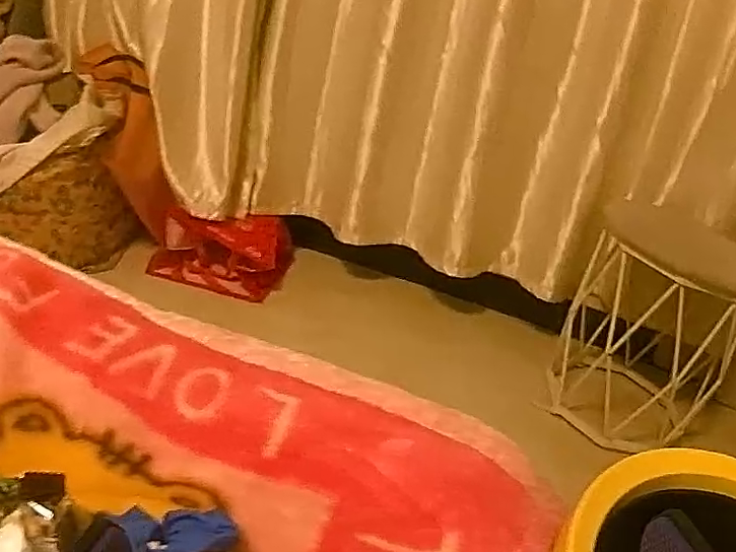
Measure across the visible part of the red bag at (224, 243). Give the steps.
Physical size ≈ 18.8 cm
Edges: (212, 292), (232, 217)
Apparent size = √((232 − 212)² + (292 − 217)²) = 78 px
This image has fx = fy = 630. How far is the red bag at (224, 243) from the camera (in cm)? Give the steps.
Distance = focal length × physical size / apparent size = 630 × 18.8 / 78 = 151.8 cm
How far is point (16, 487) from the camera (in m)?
0.268
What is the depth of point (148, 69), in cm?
126.8
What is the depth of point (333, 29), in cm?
126.8
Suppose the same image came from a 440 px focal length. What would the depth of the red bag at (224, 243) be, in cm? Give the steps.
Distance = focal length × physical size / apparent size = 440 × 18.8 / 78 = 106.1 cm
